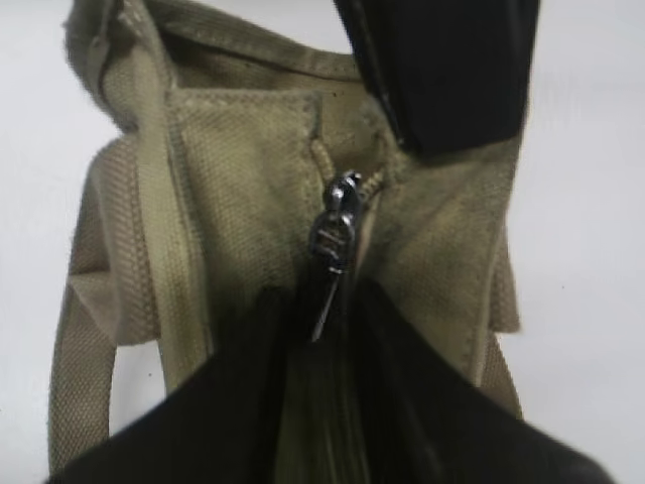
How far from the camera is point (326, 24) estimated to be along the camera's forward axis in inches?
12.76

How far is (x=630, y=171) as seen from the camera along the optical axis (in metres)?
0.342

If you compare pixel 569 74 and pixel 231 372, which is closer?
pixel 231 372

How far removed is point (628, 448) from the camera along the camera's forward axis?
0.999ft

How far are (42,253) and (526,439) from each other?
0.891 feet

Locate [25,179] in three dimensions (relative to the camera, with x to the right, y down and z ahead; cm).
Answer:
(-16.4, -2.4, 27.4)

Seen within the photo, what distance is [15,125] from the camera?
0.280 m

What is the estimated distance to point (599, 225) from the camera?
32.9 centimetres

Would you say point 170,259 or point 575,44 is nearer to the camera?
point 170,259

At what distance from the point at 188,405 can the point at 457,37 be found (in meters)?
0.073

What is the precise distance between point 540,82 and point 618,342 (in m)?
0.180

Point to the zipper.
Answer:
[339,236]

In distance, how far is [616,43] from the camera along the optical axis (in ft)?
1.187

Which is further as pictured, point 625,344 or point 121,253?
point 625,344

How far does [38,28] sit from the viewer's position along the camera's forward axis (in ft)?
0.964

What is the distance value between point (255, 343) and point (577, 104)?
335mm

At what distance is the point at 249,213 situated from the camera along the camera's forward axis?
116mm

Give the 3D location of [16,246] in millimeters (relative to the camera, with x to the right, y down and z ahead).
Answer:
(-165, 12, 267)
